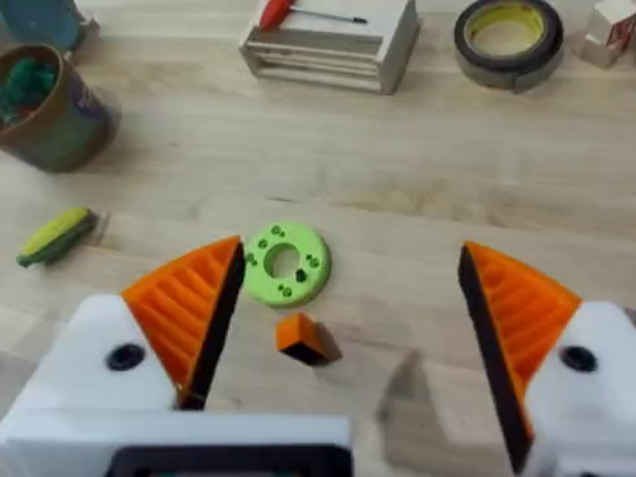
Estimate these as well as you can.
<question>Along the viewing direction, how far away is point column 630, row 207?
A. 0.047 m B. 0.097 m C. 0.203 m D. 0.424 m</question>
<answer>D</answer>
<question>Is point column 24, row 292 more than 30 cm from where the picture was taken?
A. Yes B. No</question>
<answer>A</answer>
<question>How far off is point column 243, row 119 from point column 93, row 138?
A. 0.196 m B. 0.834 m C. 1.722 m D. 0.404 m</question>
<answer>A</answer>
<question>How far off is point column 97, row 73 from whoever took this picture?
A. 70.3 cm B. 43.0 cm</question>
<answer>A</answer>
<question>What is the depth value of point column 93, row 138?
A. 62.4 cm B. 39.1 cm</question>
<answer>A</answer>
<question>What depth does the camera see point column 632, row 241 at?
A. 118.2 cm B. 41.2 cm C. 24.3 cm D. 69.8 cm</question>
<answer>B</answer>
